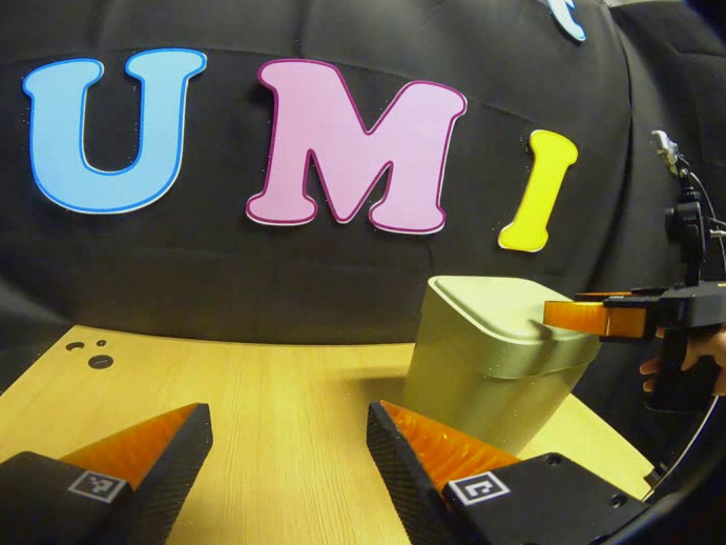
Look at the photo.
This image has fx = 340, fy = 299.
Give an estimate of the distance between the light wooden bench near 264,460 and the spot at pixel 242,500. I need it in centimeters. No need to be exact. 8 cm.
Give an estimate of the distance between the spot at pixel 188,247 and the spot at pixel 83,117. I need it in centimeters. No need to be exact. 32 cm.
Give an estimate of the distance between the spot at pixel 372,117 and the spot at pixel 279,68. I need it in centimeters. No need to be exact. 17 cm.
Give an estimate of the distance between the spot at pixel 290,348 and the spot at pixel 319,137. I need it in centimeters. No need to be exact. 48 cm.
